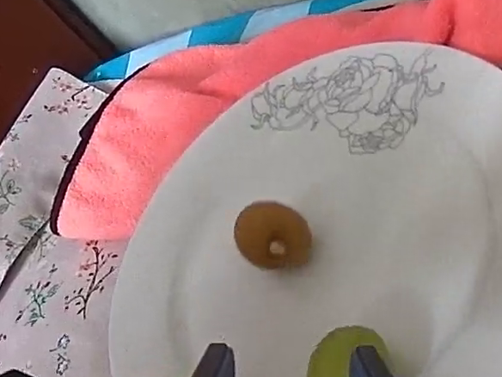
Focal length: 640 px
In photo terms, if a rope tied to the pink towel at column 162, row 106 is pulled leftwards, does the pink towel at column 162, row 106 move away from the centre or toward the centre?
[A] away from the centre [B] toward the centre

[A] away from the centre

Measured horizontally, which side edge of the photo is a shorter distance from the pink towel at column 162, row 106: right or left?
[A] left [B] right

[A] left

